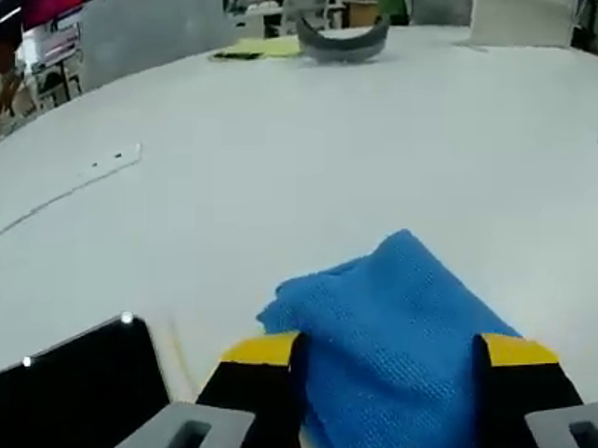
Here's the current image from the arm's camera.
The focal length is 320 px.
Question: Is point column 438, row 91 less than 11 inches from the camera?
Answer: nope

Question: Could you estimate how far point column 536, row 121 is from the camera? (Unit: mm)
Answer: About 272 millimetres from the camera.

